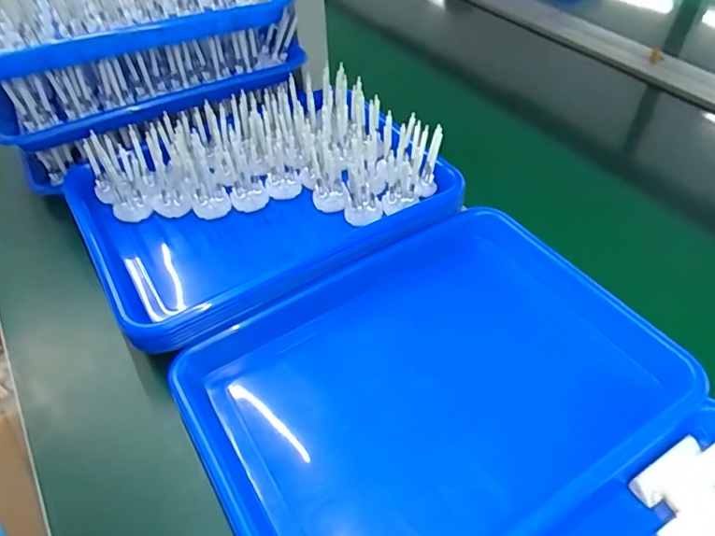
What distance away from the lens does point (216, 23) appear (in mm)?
520

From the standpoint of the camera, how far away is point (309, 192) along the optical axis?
1.746 feet

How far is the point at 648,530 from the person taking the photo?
33.3 centimetres

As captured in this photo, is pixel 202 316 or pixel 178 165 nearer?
pixel 202 316

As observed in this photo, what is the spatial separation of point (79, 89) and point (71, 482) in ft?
1.850

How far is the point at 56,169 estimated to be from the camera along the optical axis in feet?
1.907

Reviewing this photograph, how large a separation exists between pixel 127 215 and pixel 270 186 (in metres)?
0.142

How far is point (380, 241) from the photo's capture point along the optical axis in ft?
1.556

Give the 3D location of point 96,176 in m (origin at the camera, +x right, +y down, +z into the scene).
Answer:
(-0.255, -0.090, 0.517)

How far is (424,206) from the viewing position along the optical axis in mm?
489

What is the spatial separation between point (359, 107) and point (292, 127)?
0.073 metres

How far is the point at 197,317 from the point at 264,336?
57 mm

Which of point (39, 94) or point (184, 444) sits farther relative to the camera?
point (184, 444)

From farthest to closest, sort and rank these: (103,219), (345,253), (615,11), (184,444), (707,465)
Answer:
1. (615,11)
2. (184,444)
3. (103,219)
4. (345,253)
5. (707,465)

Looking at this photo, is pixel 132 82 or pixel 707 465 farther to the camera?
pixel 132 82

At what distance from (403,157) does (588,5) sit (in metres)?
1.062

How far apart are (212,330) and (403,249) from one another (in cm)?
18.1

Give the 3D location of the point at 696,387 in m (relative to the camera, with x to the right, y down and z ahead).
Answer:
(0.238, 0.084, 0.370)

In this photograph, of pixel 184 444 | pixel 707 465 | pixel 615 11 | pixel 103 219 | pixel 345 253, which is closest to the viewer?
pixel 707 465

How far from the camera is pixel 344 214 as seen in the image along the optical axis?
0.514m

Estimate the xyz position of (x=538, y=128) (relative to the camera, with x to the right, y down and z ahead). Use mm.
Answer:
(301, -232, 876)

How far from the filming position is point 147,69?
588mm

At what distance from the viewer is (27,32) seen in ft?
1.636
